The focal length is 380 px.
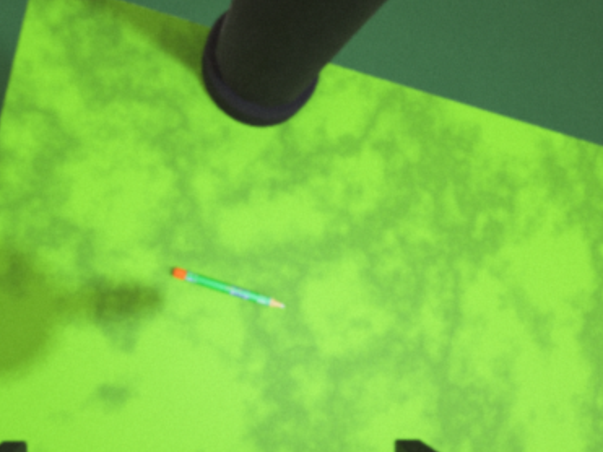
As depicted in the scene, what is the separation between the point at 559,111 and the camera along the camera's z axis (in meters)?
1.735

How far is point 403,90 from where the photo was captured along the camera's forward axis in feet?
1.195

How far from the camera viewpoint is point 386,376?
325mm

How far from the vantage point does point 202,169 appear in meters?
0.282

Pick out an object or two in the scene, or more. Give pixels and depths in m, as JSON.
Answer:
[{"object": "pencil", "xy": [225, 288], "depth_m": 0.271}]

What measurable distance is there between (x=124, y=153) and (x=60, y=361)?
0.498 ft

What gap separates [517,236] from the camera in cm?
39.6

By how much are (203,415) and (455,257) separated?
247 millimetres

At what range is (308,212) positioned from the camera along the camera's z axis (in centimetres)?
31.3

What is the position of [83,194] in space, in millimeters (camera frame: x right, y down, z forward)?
(-153, -23, 243)

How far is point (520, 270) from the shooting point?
392mm

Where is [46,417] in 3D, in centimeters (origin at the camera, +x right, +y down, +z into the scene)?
(-16.8, 12.7, 21.6)

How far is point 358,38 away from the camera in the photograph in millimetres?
1408
